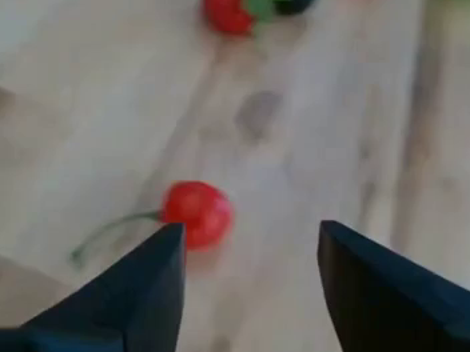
Input: How far in front of the tool tip does the cherry at column 196, row 214 sit along the tool axis, ignoring sideways offset?
A) 0.051 m
B) 0.082 m
C) 0.031 m
Output: C
Input: With respect to the gripper, is the cherry at column 196, row 214 located on the left or on the right?
A) right
B) left
Output: B
